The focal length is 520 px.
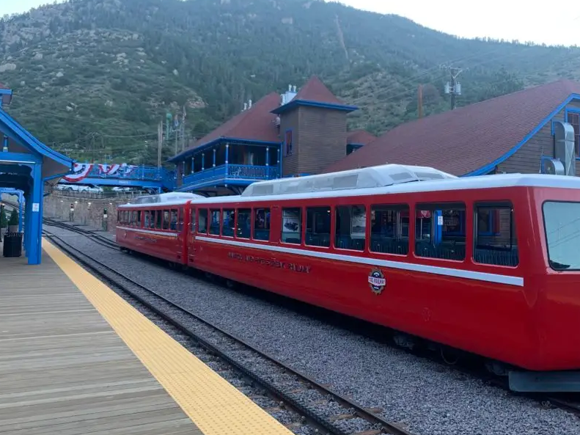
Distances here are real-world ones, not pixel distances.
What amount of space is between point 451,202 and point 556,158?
12.5 m

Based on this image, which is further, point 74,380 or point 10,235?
point 10,235

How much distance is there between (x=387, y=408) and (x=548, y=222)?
2.77m

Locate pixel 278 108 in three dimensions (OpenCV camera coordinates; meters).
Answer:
(-0.67, -6.37, 30.11)

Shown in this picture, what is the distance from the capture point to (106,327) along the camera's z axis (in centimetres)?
891

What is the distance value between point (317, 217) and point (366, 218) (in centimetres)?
159

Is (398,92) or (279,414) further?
(398,92)

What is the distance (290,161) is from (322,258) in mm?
19927

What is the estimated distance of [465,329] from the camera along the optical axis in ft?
21.1

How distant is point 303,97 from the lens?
28491 mm

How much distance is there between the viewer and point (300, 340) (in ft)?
29.4

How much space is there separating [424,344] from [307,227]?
333cm

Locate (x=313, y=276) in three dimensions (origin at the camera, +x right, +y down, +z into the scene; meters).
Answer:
(0.45, 1.12, 9.95)

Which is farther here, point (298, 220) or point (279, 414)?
point (298, 220)

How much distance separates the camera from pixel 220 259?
14.5m

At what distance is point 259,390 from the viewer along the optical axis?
6377 mm

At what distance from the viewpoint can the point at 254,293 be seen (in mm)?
14021

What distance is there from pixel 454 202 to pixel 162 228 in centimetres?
1484

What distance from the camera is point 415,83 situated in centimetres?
7437

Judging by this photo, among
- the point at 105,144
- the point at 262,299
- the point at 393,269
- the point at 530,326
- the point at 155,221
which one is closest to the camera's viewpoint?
the point at 530,326

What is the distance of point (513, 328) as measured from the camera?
5.77 m

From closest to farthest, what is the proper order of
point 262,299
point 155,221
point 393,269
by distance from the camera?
point 393,269, point 262,299, point 155,221

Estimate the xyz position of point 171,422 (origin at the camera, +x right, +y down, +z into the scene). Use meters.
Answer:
(-1.04, 1.81, 4.77)
